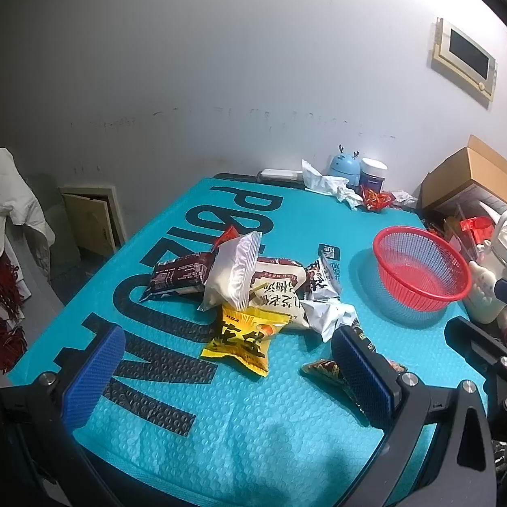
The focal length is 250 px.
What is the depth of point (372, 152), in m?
0.549
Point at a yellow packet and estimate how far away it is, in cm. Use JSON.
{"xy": [245, 333], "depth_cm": 23.4}
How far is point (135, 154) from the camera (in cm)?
78.4
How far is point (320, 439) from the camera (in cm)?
17.1
